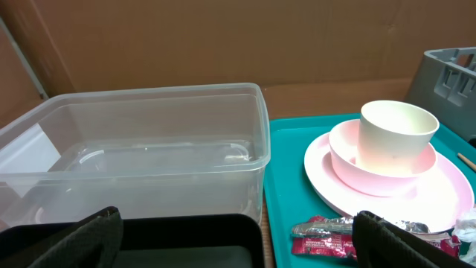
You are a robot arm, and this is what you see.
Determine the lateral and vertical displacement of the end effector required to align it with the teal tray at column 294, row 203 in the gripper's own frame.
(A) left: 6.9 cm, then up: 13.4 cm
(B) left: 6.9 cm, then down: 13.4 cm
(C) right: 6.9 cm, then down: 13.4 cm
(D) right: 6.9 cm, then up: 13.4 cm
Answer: C
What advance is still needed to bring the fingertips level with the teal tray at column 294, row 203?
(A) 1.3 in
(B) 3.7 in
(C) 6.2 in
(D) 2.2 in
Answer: C
